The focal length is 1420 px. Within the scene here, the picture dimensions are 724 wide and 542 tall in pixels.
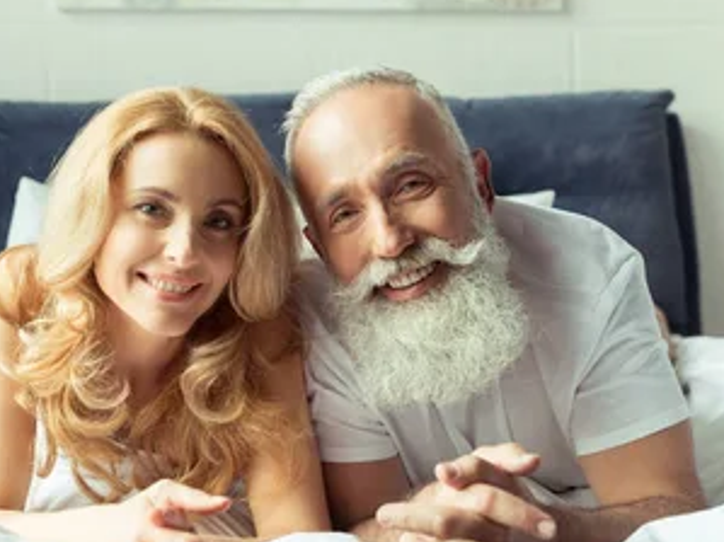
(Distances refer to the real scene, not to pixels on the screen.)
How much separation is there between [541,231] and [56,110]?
1.73 meters

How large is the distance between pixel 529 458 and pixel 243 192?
0.57 metres

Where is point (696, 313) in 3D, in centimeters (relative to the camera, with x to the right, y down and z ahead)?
(82, 10, 353)

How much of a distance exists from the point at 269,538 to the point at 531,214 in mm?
587

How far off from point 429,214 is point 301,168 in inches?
7.4

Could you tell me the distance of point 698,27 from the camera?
3711mm

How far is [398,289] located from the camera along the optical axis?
1.77 m

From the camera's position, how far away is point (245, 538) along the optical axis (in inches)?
67.7

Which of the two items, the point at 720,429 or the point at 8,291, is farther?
the point at 720,429

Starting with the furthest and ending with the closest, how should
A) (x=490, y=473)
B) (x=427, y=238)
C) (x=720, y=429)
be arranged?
(x=720, y=429) > (x=427, y=238) > (x=490, y=473)

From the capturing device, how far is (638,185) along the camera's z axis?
11.0ft

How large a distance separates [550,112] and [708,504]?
1.68 metres

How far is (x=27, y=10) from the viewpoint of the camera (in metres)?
3.55

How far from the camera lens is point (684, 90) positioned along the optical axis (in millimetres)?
3721

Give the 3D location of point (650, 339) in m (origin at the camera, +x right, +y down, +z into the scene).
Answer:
(0.37, 0.09, 1.85)

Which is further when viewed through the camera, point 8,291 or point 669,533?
point 8,291

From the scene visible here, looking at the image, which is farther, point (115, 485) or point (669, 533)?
point (115, 485)

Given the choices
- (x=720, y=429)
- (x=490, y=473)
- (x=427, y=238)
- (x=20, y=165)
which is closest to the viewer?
(x=490, y=473)

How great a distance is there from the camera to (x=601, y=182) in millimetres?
3351

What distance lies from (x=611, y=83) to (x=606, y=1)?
0.21 metres

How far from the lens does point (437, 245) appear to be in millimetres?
1746

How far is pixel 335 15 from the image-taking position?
142 inches

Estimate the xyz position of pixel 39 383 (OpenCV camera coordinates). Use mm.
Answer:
(-403, 141, 1774)
